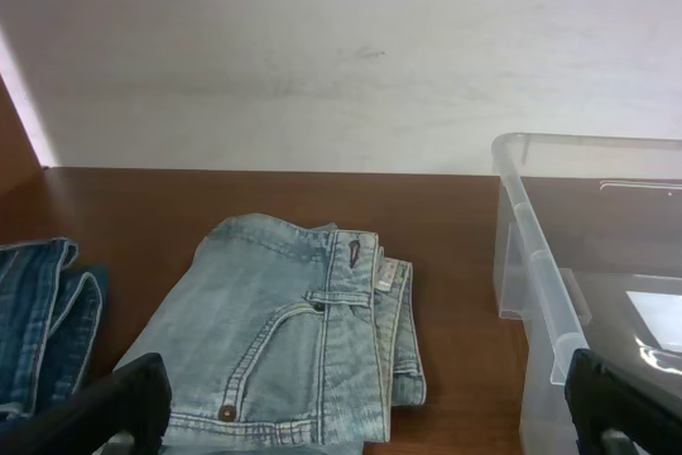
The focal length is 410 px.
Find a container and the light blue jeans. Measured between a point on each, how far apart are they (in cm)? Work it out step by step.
Container: at (635, 257), depth ≈ 38.6 cm
Light blue jeans: at (278, 334), depth ≈ 29.6 cm
Difference in the image plane ≈ 32.2 cm
Depth difference = 38.6 - 29.6 = 9.0 cm
Straight-line distance = √(difference in the image plane² + depth difference²) = √(32.2² + 9.0²) = 33.4 cm
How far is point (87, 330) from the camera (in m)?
0.30
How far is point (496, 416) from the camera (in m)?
0.28
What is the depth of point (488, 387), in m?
0.29
